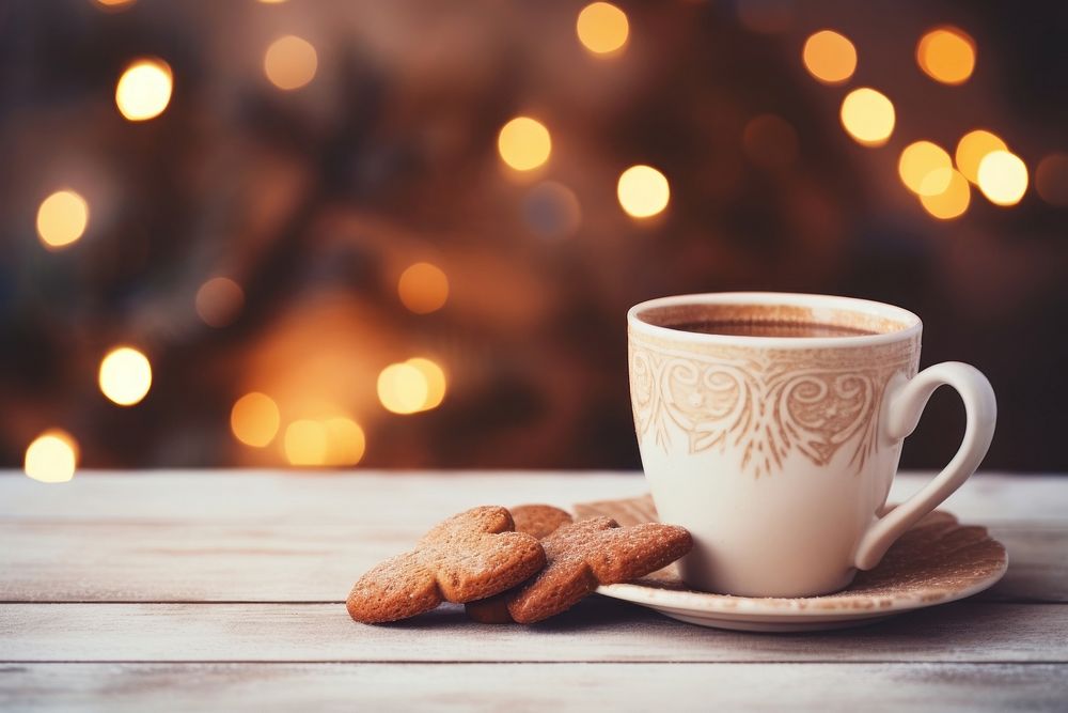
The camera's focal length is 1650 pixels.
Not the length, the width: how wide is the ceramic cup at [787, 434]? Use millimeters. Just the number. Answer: 89
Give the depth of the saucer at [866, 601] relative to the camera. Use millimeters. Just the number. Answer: 465
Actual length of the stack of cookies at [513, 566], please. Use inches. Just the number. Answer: 4.0
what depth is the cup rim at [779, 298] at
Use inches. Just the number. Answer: 21.6
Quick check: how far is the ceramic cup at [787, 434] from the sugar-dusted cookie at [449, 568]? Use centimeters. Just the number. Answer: 10.6
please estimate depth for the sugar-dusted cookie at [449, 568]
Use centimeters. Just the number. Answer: 48.5
